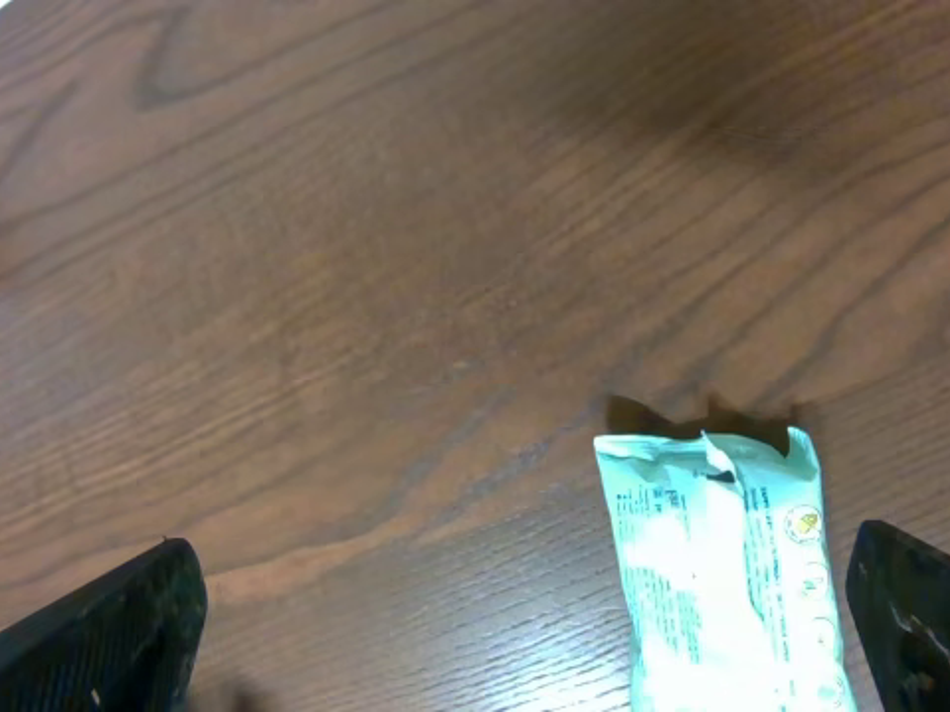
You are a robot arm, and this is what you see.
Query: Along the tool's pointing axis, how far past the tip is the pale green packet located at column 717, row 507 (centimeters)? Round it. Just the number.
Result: 11
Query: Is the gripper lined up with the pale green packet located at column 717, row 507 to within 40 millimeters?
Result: no
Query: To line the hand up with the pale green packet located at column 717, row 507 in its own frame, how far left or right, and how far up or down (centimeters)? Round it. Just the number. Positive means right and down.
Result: 7, 7
